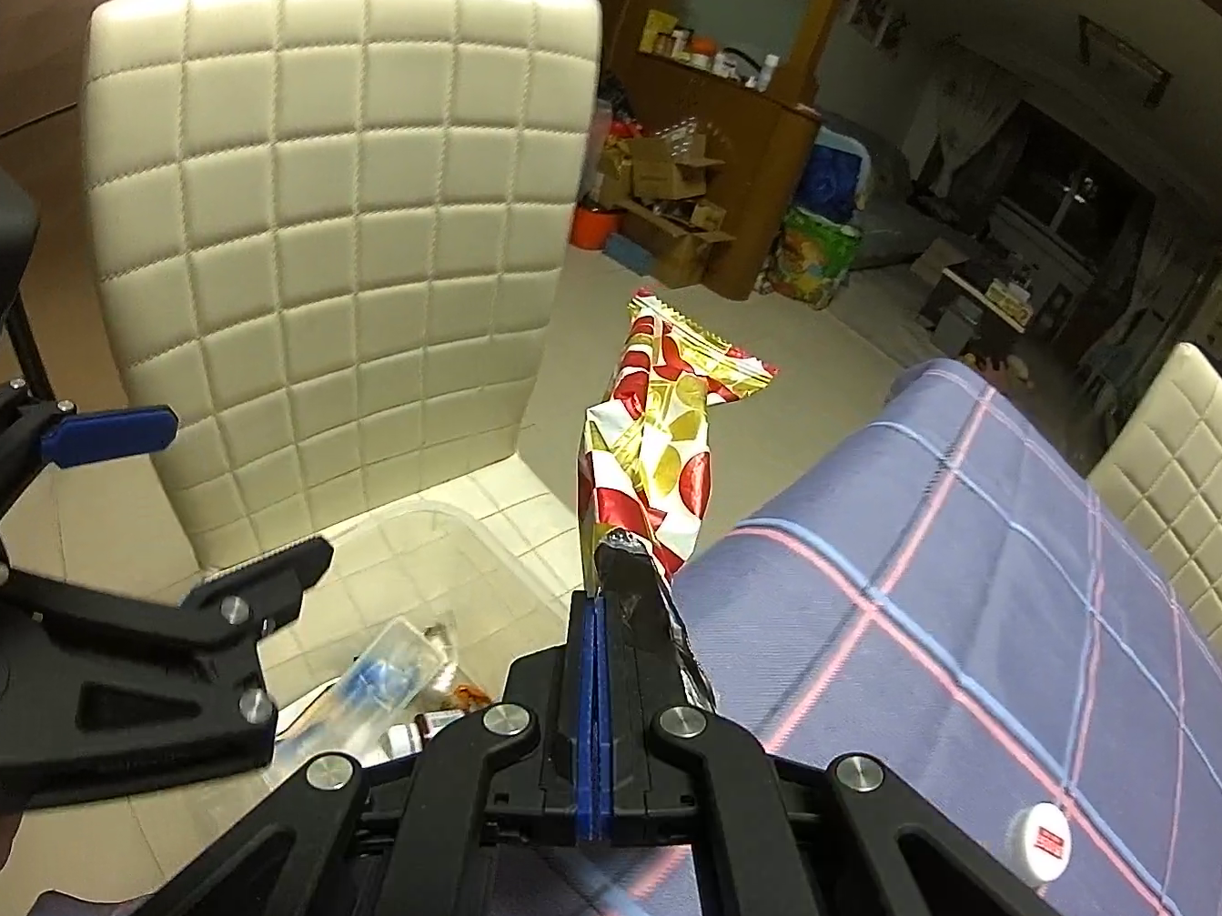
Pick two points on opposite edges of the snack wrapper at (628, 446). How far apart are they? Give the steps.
Actual span ≈ 4.0 cm
Edge pixels: (583, 426), (710, 484)
Apparent span = √((710 - 583)² + (484 - 426)²) = 140 px
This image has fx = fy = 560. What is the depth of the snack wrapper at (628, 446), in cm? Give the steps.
Distance = focal length · actual span / apparent span = 560 · 4.0 / 140 = 16.0 cm
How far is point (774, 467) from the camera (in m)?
1.529
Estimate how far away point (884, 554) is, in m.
0.246
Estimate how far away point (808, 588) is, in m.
0.220
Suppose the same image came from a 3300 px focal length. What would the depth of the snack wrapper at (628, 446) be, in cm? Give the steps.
Distance = focal length · actual span / apparent span = 3300 · 4.0 / 140 = 94.3 cm
